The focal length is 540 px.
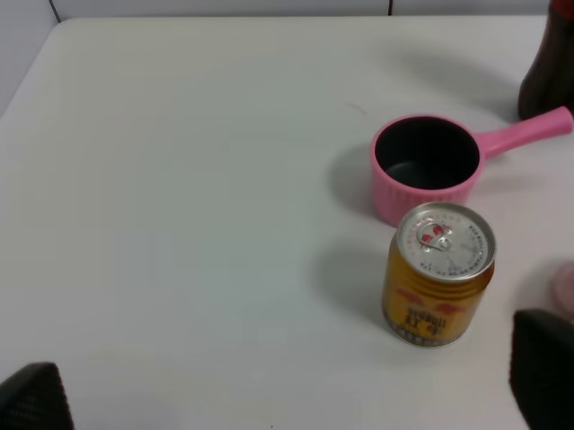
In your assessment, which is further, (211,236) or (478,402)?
(211,236)

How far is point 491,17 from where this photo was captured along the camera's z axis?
25.62 inches

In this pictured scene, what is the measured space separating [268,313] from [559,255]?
0.23 m

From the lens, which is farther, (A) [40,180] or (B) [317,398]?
(A) [40,180]

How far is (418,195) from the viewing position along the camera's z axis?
42.0 centimetres

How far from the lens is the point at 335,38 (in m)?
0.64

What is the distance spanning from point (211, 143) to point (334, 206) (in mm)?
146

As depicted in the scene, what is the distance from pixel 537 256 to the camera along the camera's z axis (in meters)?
0.44

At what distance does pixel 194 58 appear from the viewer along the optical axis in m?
0.63

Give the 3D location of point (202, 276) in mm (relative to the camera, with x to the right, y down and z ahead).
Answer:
(-68, 53, 443)

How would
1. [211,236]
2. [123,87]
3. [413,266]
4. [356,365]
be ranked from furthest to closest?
[123,87]
[211,236]
[356,365]
[413,266]

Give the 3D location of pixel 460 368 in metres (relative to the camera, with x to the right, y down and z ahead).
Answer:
(0.121, 0.110, 0.383)

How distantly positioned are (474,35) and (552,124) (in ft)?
0.78

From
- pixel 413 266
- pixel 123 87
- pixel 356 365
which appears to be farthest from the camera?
pixel 123 87

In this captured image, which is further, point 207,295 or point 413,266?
point 207,295

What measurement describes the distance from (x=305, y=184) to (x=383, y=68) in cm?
18.8

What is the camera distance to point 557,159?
498mm

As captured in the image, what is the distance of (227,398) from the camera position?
378 millimetres

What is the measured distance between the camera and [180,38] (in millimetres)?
658

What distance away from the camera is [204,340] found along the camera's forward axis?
1.334 feet

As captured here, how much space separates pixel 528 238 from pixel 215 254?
0.26m

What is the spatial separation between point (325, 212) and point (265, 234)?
5.7 centimetres

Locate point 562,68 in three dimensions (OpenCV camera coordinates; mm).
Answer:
(233, -120, 464)
